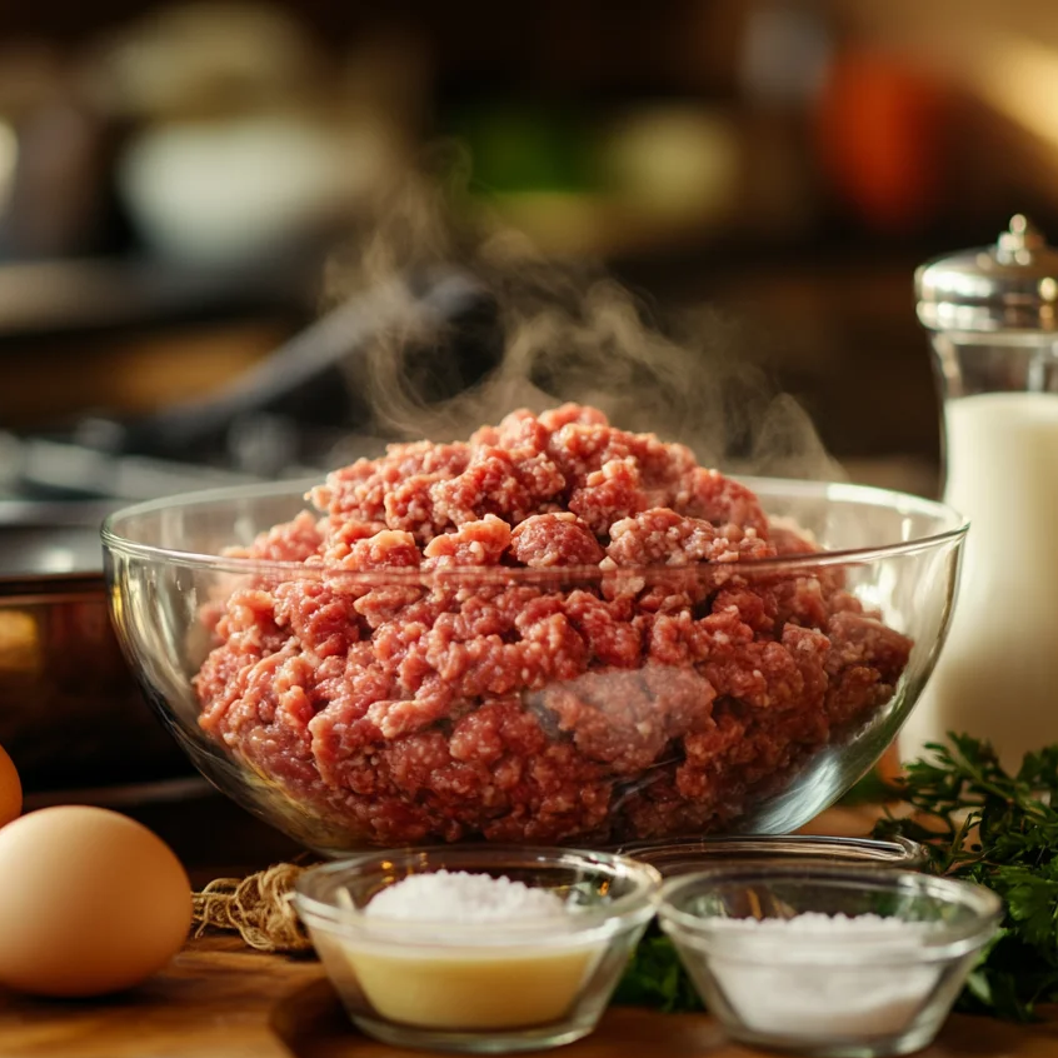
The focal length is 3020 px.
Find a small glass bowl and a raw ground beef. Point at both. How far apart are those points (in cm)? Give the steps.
Small glass bowl: at (479, 957), depth ≈ 63.3 cm
Raw ground beef: at (538, 642), depth ≈ 69.1 cm
Difference in the image plane ≈ 6.6 cm
Depth difference = 69.1 - 63.3 = 5.8 cm
Distance = sqrt(difference in the image plane^2 + depth difference^2) = sqrt(6.6^2 + 5.8^2) = 8.8 cm
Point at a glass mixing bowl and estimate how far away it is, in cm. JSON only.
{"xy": [533, 674], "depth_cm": 69.2}
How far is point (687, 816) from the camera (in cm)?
72.0
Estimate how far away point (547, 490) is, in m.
0.736
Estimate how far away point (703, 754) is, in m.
0.703
